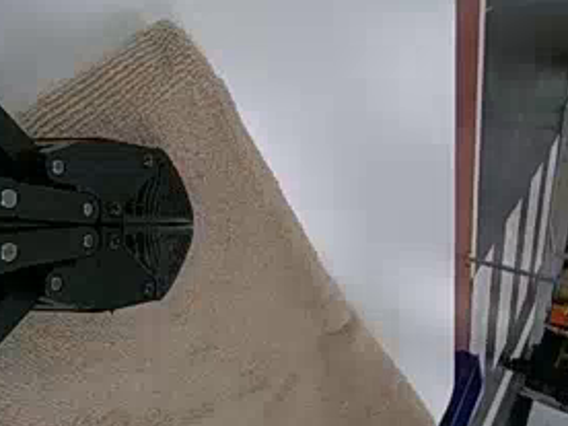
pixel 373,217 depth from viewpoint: 0.380 m
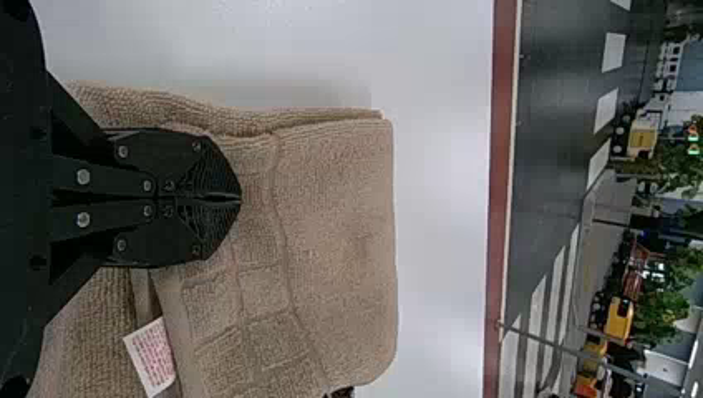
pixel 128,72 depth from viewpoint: 0.151 m
